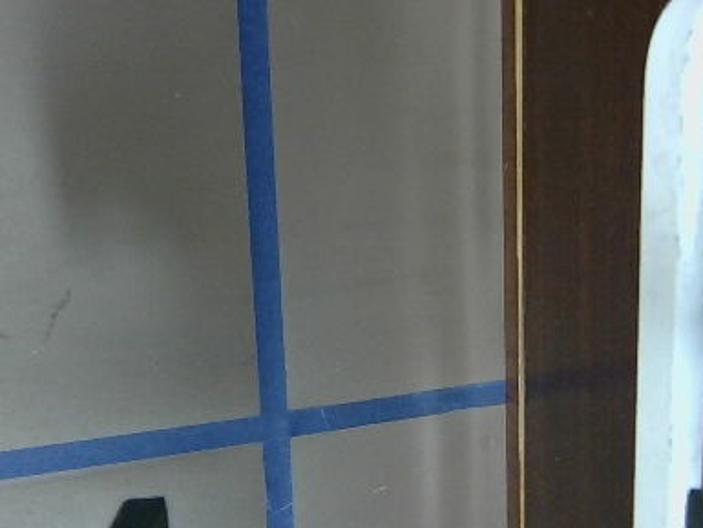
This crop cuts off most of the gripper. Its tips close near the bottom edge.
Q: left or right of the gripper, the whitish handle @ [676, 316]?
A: right
